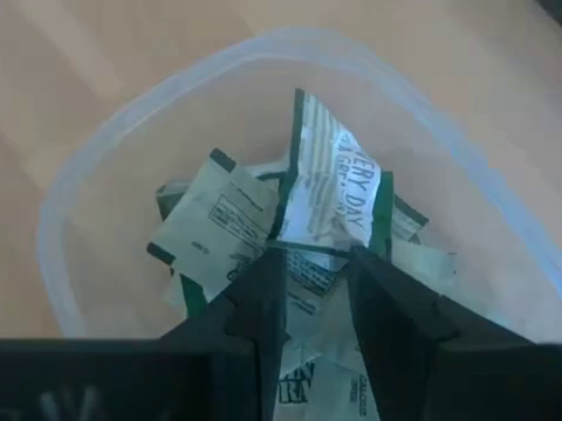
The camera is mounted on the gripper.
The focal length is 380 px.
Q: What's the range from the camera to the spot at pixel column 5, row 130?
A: approx. 12.4 centimetres
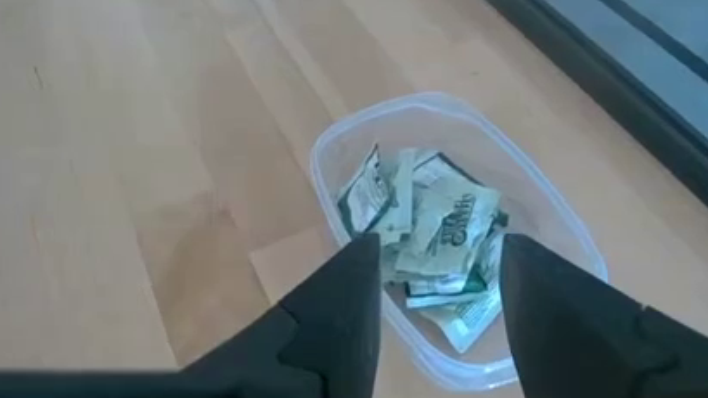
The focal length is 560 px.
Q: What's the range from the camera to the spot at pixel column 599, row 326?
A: approx. 6.8 centimetres
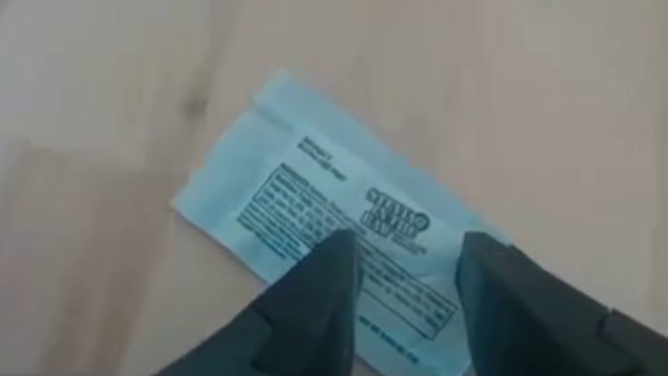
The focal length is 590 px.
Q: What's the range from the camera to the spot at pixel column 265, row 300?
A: approx. 7.8 centimetres
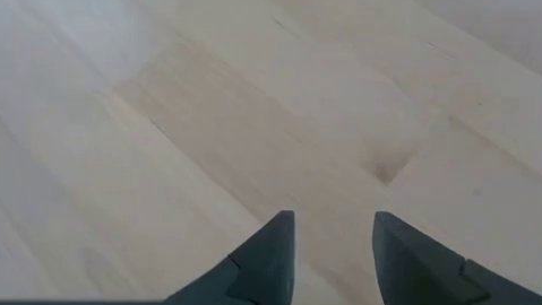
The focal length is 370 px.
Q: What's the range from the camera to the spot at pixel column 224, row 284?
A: approx. 6.3 centimetres
